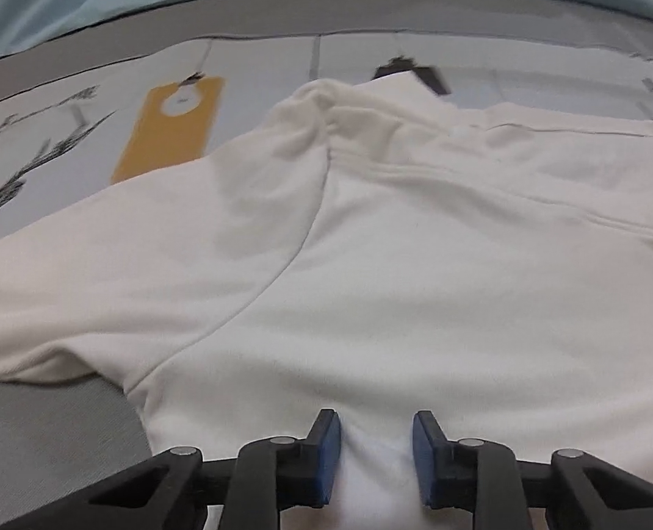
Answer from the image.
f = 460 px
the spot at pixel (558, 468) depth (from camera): 7.8 cm.
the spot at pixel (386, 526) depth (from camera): 10.5 cm.
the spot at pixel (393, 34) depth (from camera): 30.1 cm.
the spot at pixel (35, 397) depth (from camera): 14.1 cm.
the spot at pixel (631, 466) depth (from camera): 10.2 cm.
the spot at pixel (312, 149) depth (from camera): 19.4 cm.
